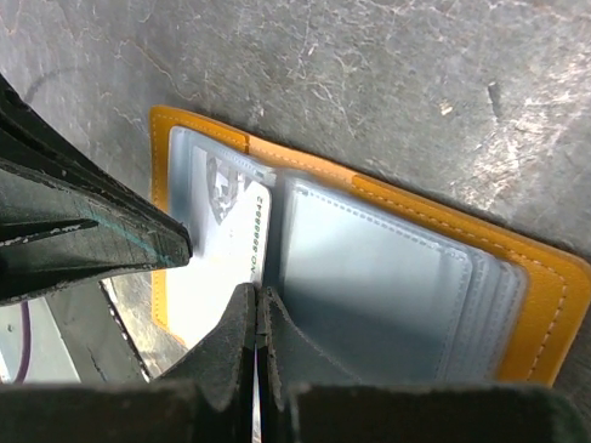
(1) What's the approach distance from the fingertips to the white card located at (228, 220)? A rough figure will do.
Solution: 0.03 m
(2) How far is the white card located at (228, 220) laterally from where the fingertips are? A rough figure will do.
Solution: left 0.01 m
